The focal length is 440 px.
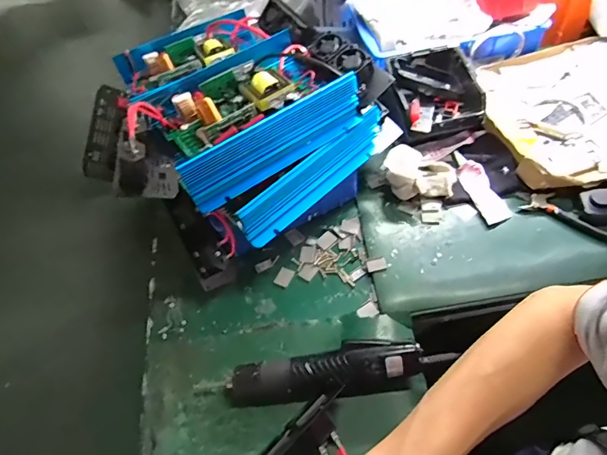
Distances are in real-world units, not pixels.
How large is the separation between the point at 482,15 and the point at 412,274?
1.393ft

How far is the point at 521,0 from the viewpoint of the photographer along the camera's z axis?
633 mm

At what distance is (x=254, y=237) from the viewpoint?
49.9 cm

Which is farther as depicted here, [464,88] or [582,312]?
[464,88]

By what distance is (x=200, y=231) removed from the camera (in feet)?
1.744

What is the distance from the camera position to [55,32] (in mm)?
1371

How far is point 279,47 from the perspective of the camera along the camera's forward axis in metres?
0.559

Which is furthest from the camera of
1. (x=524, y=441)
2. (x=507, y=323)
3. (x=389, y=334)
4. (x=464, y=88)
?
(x=464, y=88)

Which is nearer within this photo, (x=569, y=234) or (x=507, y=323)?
(x=507, y=323)

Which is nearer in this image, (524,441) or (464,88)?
(524,441)

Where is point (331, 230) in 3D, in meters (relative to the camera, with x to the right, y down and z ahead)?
(0.039, 0.004, 0.590)

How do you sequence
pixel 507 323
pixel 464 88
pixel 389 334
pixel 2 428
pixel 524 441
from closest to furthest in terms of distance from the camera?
pixel 507 323, pixel 389 334, pixel 524 441, pixel 464 88, pixel 2 428

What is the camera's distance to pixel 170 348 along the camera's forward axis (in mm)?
527

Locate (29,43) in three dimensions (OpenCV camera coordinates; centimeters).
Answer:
(-83.9, -57.1, 139.9)

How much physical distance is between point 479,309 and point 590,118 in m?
0.339

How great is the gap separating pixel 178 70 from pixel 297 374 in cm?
44.2

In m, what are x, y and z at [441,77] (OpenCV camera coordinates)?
(0.218, -0.236, 0.666)

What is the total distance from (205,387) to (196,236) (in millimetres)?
170

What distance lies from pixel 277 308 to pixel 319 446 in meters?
0.164

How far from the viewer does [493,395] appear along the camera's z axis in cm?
35.1

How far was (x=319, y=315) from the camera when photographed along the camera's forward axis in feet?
1.743

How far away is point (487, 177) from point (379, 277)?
0.703ft

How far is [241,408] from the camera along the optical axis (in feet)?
1.570
